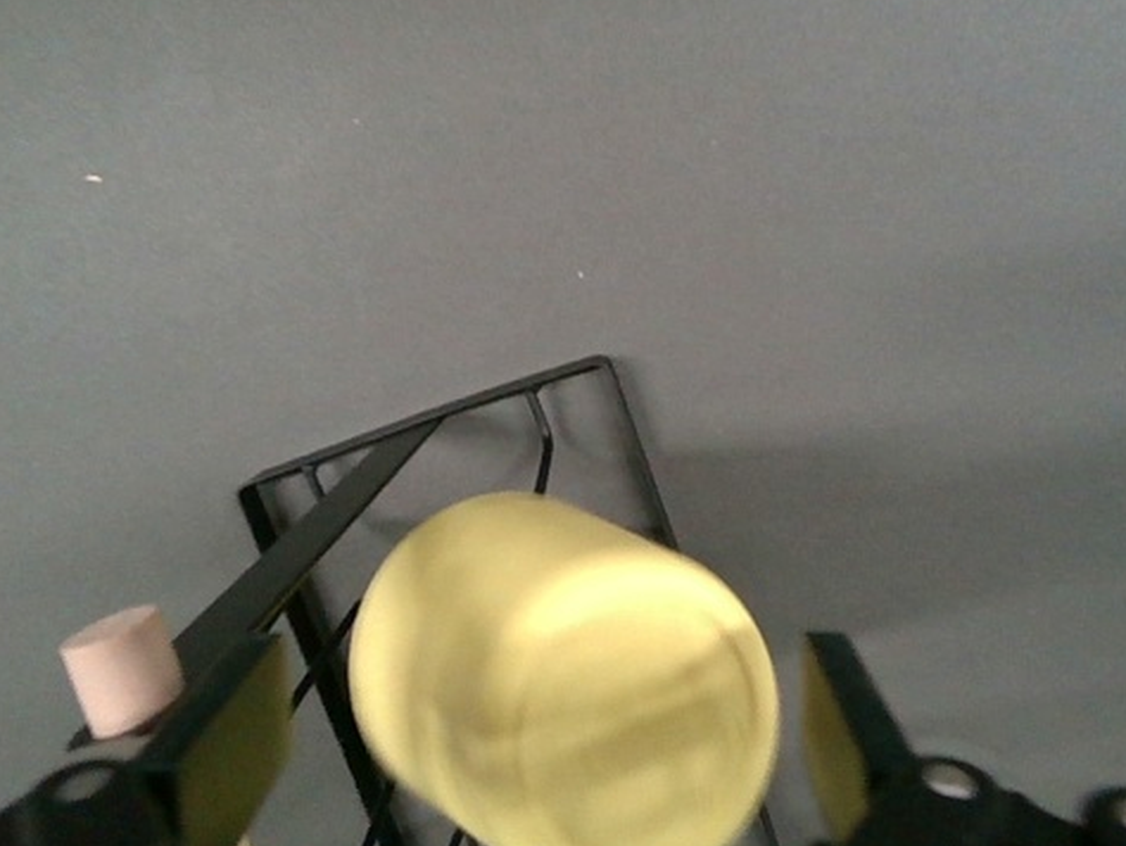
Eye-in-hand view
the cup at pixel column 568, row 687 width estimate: 5.5 centimeters
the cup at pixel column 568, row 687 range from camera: 13.8 centimeters
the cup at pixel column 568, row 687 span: 8.0 centimeters
